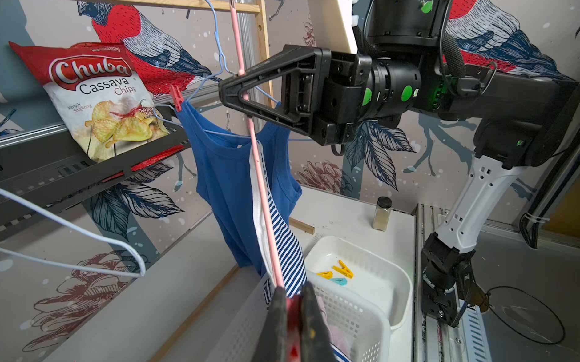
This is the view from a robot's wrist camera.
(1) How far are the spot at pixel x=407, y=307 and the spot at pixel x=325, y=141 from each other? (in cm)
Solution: 44.8 cm
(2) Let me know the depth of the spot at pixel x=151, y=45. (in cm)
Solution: 55.7 cm
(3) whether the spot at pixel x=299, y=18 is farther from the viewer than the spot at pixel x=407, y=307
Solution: yes
